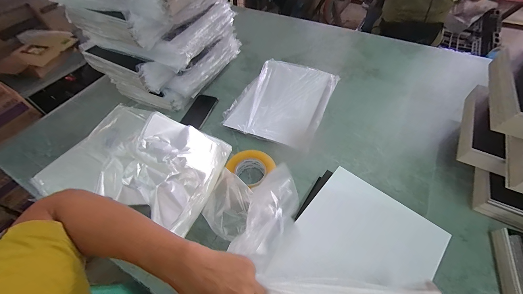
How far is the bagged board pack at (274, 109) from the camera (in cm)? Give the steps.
Edges: (236, 98), (320, 123)
True span: about 30.0 cm
Apparent span = sqrt((320 - 236)^2 + (123 - 98)^2) = 88 px
Focal length: about 230 px
Depth = focal length * true span / apparent span = 230 * 30.0 / 88 = 78.4 cm
